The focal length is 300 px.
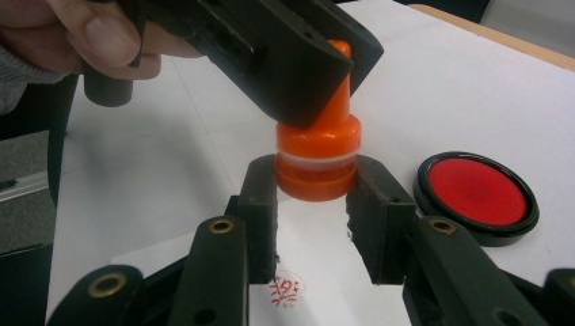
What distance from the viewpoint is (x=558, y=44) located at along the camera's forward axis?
1.286 meters

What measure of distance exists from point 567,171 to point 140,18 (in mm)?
279

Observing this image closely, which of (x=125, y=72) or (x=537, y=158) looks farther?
(x=537, y=158)

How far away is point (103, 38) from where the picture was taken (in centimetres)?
8.9

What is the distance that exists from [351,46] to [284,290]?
0.119 metres

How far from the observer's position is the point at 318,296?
0.148 meters

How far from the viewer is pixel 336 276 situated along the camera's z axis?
0.509 ft

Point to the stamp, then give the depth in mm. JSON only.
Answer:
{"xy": [318, 163], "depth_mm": 75}

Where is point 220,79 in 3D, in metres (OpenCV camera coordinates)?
(-0.069, -0.085, 0.303)

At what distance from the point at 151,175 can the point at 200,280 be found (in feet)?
0.573

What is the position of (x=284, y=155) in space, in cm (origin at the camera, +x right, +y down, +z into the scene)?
(-0.1, -0.2, 7.7)

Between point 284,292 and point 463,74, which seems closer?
point 284,292

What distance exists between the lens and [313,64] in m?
0.068

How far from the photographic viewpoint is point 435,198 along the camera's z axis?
17.6cm

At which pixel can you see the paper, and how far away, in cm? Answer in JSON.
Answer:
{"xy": [319, 270], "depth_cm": 15.7}

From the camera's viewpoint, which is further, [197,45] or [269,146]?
[269,146]

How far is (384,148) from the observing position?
0.229 m

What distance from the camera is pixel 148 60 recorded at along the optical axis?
14.1 cm

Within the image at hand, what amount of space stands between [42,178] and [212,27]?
1.397 metres
